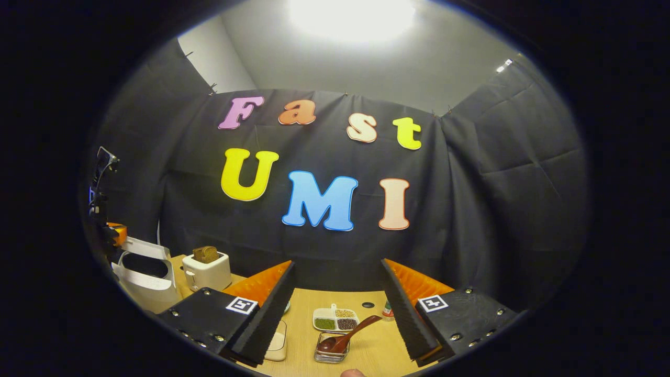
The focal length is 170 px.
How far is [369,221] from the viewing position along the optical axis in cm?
81.4

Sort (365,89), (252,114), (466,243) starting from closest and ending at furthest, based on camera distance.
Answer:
(466,243), (252,114), (365,89)

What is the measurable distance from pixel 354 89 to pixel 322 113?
5.541ft

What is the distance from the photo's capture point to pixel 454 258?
602 mm

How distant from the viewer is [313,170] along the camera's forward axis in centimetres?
85.3

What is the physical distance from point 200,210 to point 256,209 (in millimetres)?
385

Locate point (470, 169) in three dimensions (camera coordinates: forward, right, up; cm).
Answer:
(70.1, 74.5, 13.5)

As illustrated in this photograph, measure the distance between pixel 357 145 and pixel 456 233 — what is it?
759mm

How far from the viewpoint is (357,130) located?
937 mm

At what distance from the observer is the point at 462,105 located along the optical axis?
0.784 metres

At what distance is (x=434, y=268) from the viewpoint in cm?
67.5

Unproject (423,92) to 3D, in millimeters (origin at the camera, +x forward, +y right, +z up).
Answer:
(1787, 1282, 1637)

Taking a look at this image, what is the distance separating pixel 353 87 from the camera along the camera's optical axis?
205.2 cm

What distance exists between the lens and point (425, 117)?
3.421ft

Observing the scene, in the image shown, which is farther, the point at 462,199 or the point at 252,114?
the point at 252,114

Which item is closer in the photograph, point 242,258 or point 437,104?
point 242,258

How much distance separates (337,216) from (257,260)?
0.500m

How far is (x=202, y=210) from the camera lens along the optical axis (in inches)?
28.93

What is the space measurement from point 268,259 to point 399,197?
77.1 cm

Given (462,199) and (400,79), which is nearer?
(462,199)

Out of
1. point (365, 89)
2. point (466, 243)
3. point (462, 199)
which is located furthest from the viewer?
point (365, 89)

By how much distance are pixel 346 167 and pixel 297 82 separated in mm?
2277

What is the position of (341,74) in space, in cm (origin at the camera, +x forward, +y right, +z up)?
(183.9, 7.4, 188.6)
